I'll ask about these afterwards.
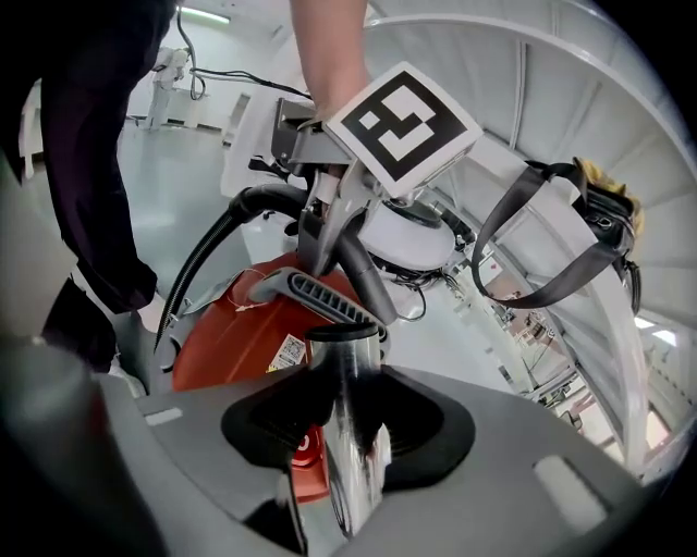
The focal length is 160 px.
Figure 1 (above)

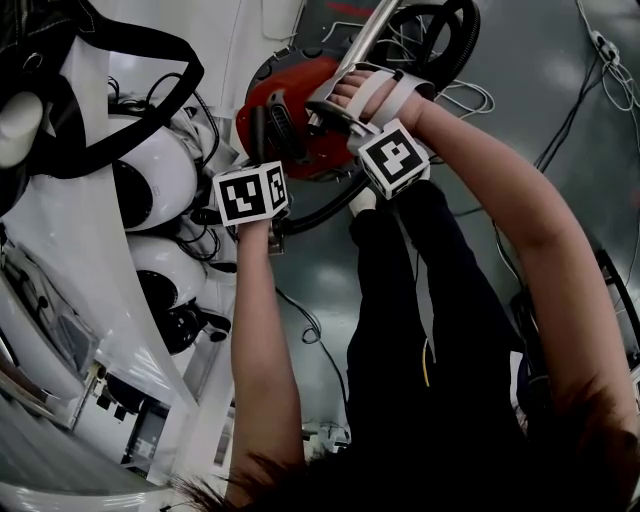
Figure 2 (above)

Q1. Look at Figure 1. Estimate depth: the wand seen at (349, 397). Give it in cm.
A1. 7.5 centimetres

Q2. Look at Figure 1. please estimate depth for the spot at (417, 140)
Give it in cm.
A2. 6.7 centimetres

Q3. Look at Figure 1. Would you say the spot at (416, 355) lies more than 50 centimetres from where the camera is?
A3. no

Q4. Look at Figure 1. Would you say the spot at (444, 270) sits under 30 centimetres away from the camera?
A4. no

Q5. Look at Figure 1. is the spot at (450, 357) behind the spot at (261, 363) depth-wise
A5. yes

